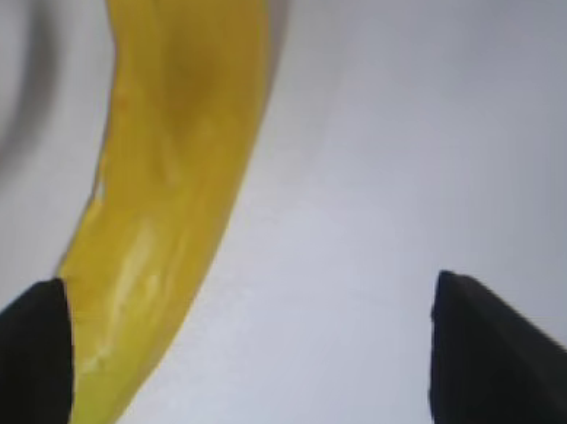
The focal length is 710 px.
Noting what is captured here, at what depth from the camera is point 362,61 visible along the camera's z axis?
197mm

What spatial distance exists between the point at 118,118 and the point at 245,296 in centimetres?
7.0

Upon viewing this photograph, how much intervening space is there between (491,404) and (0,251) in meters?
0.16

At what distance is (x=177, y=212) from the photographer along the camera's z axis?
6.93 inches

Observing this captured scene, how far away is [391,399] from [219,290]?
2.47 inches

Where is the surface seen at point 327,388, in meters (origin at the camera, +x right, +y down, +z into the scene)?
(0.013, 0.054, 0.224)

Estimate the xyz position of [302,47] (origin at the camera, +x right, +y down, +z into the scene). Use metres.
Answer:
(0.005, -0.046, 0.196)

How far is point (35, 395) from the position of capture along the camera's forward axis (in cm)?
10.2

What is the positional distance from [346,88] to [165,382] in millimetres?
107

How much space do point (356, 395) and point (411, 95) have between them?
9.3 cm

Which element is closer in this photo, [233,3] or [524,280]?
[233,3]

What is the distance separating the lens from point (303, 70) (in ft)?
0.65

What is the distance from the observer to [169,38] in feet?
0.55

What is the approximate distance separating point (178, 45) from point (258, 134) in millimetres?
43

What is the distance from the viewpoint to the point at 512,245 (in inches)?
8.24

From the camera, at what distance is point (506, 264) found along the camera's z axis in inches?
8.30

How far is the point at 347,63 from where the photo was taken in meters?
0.20

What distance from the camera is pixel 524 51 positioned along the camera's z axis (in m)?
0.20

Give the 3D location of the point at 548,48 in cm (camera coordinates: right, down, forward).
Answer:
(7.1, -4.4, 19.4)

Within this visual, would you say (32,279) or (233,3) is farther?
(32,279)
